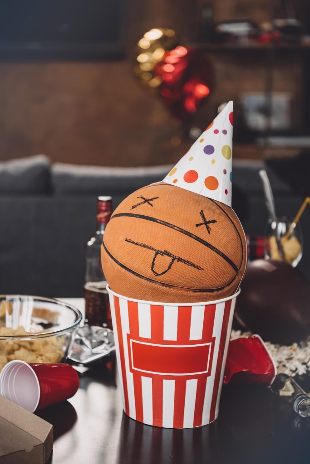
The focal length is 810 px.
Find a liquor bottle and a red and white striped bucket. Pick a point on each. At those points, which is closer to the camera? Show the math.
Liquor bottle: pixel (96, 271), depth ≈ 181.5 cm
Red and white striped bucket: pixel (171, 359), depth ≈ 129.6 cm
Depths: 129.6 < 181.5
Answer: red and white striped bucket
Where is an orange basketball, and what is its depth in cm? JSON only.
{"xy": [174, 246], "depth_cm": 125.0}
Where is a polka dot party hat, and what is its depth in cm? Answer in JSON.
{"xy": [209, 161], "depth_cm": 133.5}
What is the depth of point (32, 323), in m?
1.583
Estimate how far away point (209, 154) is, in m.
1.340
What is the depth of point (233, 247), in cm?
128.0
